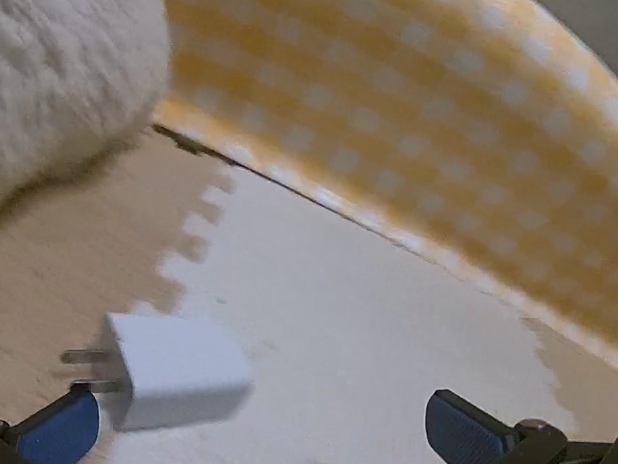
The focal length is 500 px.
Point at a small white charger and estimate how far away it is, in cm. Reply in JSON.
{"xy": [164, 370], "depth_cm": 15.4}
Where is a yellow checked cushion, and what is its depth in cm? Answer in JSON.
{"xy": [353, 57], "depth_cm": 32.0}
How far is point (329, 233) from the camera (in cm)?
35.7
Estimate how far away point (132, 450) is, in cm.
15.1
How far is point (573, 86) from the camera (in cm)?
28.5
